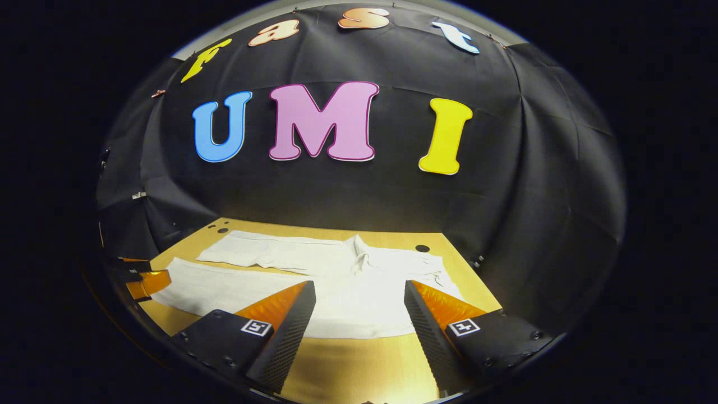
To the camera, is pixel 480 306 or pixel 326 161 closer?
pixel 480 306

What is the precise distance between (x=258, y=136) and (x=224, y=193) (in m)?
0.322

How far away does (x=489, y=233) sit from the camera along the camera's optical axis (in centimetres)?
65.4

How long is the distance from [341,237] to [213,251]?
1.612 feet

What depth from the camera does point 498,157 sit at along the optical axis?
513 mm

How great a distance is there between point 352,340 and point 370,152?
55.7 centimetres

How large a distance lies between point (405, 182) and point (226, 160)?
0.667 m

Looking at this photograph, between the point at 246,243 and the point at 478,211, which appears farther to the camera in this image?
the point at 478,211

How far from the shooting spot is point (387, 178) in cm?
58.4

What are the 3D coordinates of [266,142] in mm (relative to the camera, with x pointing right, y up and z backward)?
(-310, 239, -502)

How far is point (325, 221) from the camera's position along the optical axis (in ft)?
2.261

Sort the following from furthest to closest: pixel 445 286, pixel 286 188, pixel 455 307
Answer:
pixel 286 188 > pixel 445 286 > pixel 455 307

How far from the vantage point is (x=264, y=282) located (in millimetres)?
384

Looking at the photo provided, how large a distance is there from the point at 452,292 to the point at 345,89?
708mm

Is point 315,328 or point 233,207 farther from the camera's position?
point 233,207

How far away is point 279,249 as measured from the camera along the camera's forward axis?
542mm

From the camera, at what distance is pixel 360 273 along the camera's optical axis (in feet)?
1.495

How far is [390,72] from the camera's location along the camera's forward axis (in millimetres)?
384

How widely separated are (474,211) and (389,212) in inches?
14.85

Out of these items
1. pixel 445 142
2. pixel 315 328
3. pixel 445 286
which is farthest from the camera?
pixel 445 142

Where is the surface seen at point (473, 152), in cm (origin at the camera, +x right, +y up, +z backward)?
(40.6, 21.6, -51.9)

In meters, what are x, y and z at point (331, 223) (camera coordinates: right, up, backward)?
(-0.112, -0.074, -0.693)

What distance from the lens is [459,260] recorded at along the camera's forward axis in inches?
21.08
